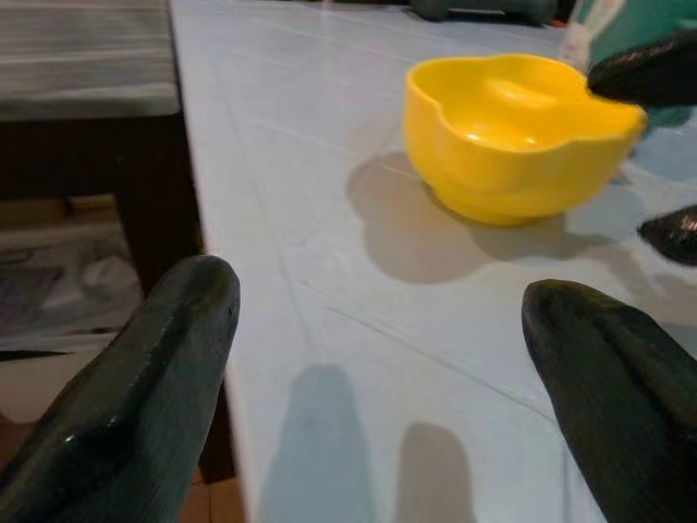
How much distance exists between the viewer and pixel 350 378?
14.1 cm

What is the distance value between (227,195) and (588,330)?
177mm

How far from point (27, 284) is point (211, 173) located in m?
0.762

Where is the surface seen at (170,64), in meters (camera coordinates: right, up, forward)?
(-0.149, 0.157, 0.359)

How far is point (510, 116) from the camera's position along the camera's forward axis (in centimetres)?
25.8

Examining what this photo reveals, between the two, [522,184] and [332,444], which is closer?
[332,444]

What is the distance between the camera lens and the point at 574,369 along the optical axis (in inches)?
3.17

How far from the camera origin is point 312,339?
0.151 metres

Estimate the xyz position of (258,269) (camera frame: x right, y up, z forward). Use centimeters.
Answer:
(-3.8, -0.5, 17.6)

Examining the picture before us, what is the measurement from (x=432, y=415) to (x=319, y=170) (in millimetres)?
150

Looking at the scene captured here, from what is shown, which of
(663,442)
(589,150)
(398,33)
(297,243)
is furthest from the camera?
(398,33)

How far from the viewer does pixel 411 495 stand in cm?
11.5

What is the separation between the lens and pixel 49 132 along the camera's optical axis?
1.014ft

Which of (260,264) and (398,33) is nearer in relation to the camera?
(260,264)

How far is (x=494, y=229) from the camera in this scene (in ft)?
0.700

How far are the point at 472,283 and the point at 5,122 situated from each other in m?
0.318

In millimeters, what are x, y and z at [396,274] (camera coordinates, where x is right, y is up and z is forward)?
(17, -6, 182)

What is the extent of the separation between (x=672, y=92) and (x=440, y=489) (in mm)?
169

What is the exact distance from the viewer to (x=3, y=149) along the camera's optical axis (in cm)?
30.9

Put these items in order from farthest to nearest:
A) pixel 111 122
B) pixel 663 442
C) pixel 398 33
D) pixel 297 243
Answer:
1. pixel 398 33
2. pixel 111 122
3. pixel 297 243
4. pixel 663 442

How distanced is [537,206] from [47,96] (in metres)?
0.314

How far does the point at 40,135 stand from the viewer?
1.012 ft

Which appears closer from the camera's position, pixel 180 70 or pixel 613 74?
pixel 613 74
